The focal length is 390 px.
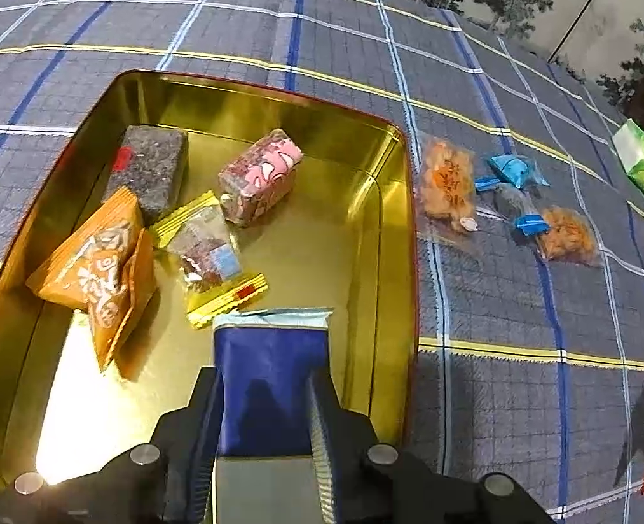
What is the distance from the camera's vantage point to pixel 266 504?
0.137 meters

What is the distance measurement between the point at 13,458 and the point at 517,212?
0.350 m

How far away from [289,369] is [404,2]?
52.7 centimetres

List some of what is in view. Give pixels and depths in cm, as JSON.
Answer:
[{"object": "blue-and-grey soft packet", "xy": [268, 409], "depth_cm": 15.9}, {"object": "gold metal tin", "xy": [392, 205], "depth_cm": 21.9}]

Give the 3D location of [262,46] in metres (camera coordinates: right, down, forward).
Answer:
(-0.048, -0.194, 0.311)

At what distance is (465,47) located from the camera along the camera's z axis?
424 millimetres

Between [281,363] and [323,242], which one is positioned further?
[323,242]

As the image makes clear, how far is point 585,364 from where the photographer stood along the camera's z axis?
247mm

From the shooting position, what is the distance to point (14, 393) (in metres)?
0.137

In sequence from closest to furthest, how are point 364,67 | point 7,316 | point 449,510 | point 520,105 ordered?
point 449,510 < point 7,316 < point 364,67 < point 520,105

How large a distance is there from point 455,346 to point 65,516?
0.212 metres

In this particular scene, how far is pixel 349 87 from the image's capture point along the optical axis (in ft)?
1.016

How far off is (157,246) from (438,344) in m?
0.164

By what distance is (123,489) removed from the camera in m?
0.060

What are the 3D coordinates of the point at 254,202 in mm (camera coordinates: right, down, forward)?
(-34, -31, 199)

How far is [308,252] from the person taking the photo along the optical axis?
0.223 metres

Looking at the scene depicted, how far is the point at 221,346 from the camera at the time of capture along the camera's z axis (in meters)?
0.170

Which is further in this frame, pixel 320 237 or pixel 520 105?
pixel 520 105
